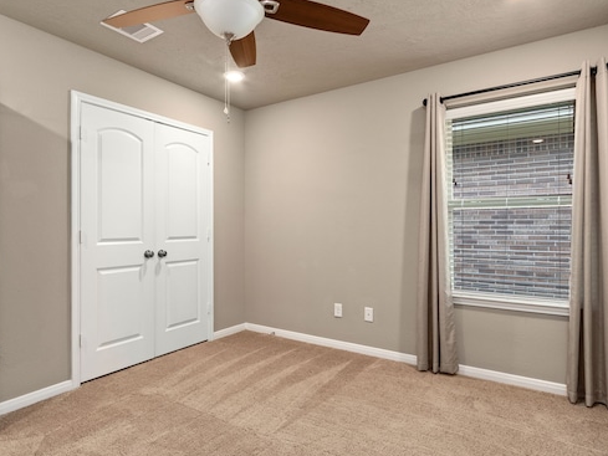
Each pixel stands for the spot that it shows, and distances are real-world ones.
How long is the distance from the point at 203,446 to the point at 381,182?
254cm

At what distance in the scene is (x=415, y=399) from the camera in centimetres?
286

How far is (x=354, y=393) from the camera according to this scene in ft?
9.67

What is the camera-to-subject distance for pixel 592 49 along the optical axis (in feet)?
9.26

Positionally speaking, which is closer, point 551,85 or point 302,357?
point 551,85

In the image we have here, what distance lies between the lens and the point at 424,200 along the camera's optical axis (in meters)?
3.32

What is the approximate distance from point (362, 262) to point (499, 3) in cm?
227

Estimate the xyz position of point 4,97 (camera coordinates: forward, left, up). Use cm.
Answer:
(251, 192, 83)

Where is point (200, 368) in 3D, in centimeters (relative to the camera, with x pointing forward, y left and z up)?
(335, 85, -115)

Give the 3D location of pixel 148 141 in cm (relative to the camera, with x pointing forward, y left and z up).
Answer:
(348, 135, 76)

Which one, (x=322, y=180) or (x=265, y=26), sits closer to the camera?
(x=265, y=26)

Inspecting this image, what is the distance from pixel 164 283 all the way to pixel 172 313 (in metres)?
0.30

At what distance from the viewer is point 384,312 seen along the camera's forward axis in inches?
147

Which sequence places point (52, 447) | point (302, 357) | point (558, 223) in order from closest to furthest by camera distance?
point (52, 447), point (558, 223), point (302, 357)

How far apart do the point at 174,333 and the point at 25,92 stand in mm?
2288

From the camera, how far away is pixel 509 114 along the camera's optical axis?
3155 millimetres

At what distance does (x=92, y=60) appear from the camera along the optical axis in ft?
9.95

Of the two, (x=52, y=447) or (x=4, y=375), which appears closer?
(x=52, y=447)

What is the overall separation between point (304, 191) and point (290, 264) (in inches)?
30.4

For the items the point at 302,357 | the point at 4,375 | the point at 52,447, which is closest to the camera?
the point at 52,447

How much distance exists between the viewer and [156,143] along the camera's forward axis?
356 cm

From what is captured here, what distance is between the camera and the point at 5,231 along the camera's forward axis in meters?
2.54

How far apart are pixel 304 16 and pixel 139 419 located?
2429mm
